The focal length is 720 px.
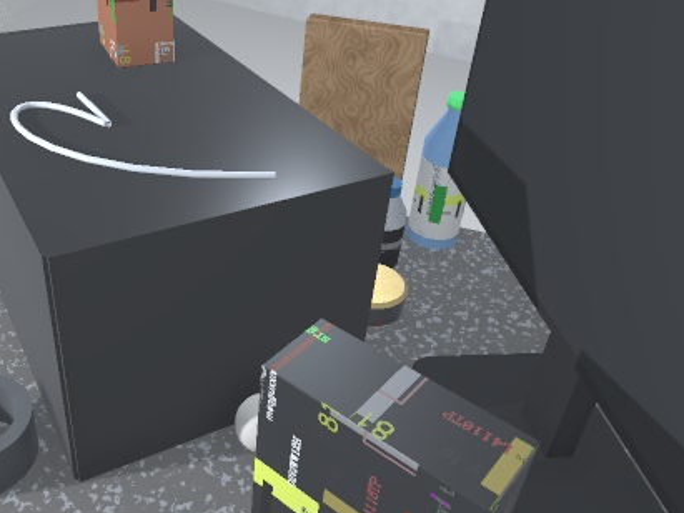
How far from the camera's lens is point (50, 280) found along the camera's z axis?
1.581 feet

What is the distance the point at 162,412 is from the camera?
61.6 centimetres

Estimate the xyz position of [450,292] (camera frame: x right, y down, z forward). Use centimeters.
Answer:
(12.6, 4.3, 89.5)

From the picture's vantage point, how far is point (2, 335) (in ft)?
2.411

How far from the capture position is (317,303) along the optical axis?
656 millimetres

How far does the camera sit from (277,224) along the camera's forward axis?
574 mm

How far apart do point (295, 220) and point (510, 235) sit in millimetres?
241

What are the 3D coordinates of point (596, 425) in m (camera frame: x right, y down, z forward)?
(0.237, 0.160, 0.732)

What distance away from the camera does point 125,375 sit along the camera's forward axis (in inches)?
22.35

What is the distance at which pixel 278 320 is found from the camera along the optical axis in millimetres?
638

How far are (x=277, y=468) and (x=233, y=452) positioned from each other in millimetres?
164

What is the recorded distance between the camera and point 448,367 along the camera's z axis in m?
0.771

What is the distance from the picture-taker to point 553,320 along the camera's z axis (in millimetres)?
649

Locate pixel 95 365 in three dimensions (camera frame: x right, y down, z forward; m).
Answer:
(-0.191, 0.085, 0.544)
